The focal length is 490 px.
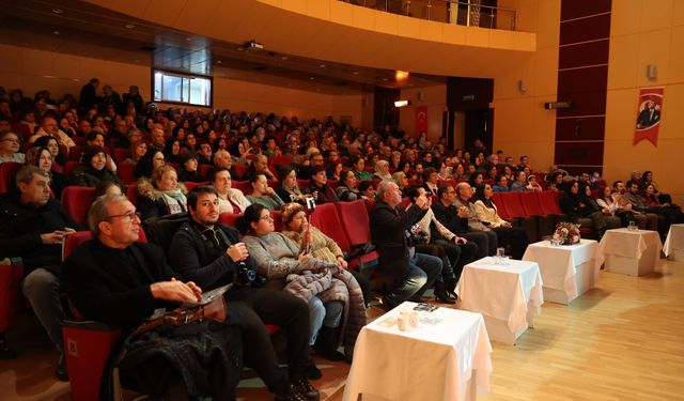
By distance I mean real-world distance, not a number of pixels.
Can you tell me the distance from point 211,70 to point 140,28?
3.65m

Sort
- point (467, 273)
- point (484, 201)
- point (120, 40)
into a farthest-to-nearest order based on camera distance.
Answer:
point (120, 40), point (484, 201), point (467, 273)

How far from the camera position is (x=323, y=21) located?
803cm

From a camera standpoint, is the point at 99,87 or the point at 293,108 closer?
the point at 99,87

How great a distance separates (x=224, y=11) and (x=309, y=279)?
5885 mm

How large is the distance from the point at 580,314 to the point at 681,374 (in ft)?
3.54

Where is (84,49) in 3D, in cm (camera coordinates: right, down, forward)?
(-493, -289, 931)

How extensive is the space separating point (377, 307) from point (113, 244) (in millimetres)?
2196

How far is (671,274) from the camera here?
5328 mm

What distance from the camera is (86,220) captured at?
3062 mm

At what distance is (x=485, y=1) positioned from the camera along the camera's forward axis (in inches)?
416

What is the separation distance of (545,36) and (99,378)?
10.5 meters

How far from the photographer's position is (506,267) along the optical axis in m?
3.29

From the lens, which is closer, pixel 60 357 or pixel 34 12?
pixel 60 357

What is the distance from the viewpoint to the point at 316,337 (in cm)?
275

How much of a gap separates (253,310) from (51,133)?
3.57 m

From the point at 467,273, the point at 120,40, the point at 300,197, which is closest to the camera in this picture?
the point at 467,273

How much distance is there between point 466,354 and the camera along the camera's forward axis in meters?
1.98

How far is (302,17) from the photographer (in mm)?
7773

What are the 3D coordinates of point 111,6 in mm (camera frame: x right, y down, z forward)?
(-3087, -2593, 6508)

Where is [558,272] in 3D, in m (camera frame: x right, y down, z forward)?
(1.80, 0.60, 4.05)

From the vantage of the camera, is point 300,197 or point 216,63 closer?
point 300,197

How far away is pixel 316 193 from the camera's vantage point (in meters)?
4.56
